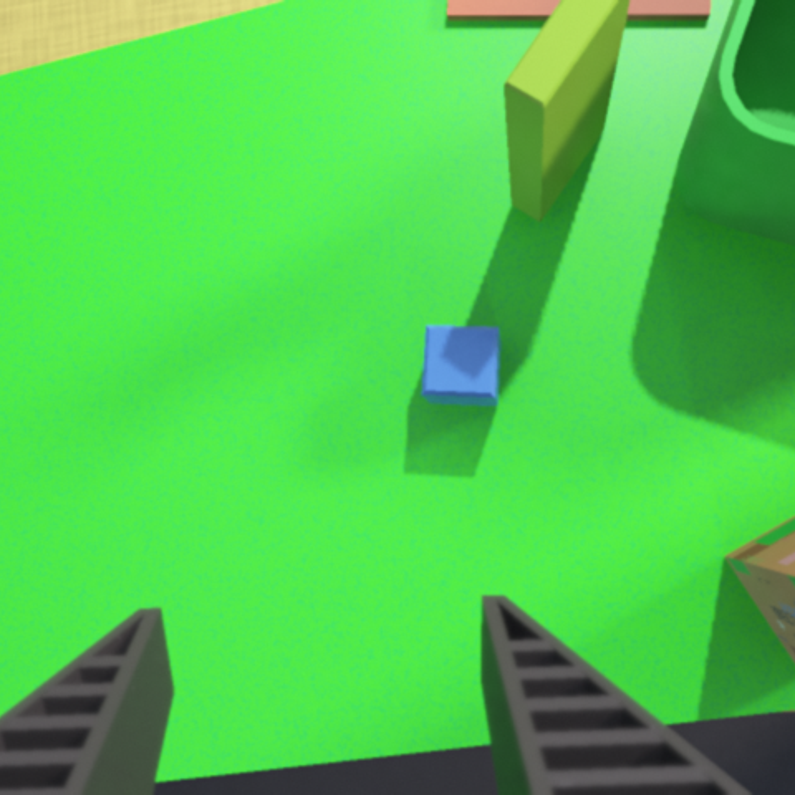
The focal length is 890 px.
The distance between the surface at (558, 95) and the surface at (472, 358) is 87 mm.
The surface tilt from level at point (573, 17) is 0 deg.
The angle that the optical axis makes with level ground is 79 deg.
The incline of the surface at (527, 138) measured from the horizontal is 90 deg.
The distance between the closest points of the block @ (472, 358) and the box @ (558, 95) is 44 mm.
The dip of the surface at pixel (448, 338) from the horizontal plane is 1 deg.
